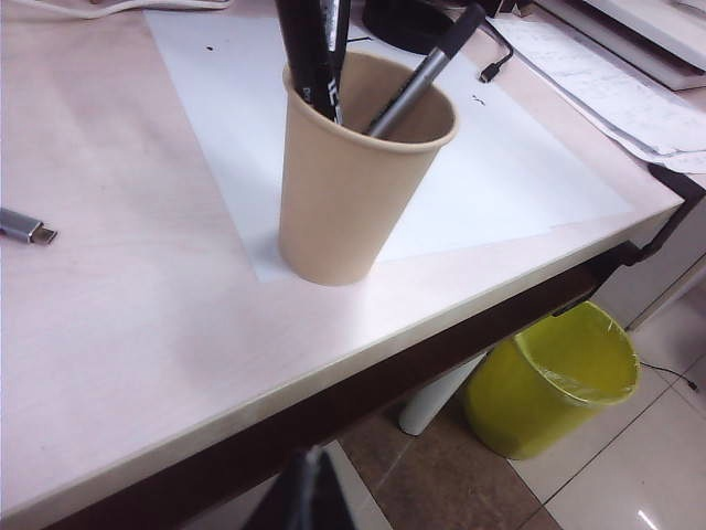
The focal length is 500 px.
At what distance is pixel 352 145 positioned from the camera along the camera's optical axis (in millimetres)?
176

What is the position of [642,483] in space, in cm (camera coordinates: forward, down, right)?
(105.4, 45.5, 58.8)

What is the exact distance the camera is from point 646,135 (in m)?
0.51

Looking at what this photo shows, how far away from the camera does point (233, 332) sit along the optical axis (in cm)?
21.8

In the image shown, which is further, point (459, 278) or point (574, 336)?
point (574, 336)

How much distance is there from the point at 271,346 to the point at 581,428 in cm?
108.4

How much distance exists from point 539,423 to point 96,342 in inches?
34.57

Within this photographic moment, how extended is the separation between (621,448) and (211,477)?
114.2 cm

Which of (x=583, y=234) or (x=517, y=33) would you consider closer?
(x=583, y=234)

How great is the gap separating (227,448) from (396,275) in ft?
0.39

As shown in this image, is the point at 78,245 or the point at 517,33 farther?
the point at 517,33

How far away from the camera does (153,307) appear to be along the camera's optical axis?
21.6cm

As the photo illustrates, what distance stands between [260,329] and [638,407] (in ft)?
4.07

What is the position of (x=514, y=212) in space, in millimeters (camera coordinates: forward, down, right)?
(345, -37, 105)

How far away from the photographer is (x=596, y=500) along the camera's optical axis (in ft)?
3.26

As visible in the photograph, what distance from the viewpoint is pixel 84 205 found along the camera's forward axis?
0.24 metres

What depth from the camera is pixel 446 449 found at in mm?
985

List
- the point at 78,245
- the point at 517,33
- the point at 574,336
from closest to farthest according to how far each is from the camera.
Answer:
the point at 78,245 < the point at 517,33 < the point at 574,336

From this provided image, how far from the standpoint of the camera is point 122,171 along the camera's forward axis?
0.878 ft

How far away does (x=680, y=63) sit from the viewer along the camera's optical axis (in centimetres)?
64.5

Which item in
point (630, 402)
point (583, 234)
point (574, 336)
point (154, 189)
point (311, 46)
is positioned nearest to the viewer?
point (311, 46)

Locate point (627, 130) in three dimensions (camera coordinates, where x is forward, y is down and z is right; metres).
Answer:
(0.499, -0.134, 0.262)

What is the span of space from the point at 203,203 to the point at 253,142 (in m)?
0.07
